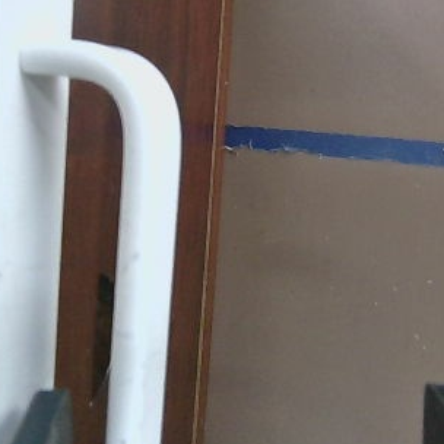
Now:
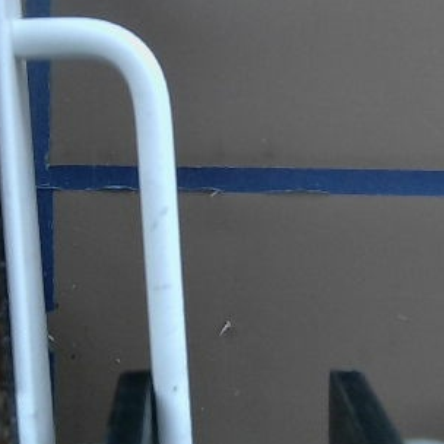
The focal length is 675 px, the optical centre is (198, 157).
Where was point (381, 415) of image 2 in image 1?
on the gripper
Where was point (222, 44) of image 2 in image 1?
out of view
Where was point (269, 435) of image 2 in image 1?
out of view
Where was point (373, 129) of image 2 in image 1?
out of view
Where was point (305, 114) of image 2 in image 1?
out of view
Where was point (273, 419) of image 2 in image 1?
out of view
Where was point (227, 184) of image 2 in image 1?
out of view
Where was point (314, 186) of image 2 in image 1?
out of view
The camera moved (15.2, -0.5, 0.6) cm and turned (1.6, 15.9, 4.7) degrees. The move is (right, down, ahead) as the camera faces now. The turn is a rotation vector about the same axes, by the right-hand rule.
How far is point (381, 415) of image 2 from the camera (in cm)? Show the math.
In image 1: it moves with the camera, so can't triangulate
Estimated depth ≈ 13.3 cm
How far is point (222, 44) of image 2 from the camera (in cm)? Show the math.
In image 1: out of view, so can't triangulate
Estimated depth ≈ 26.0 cm
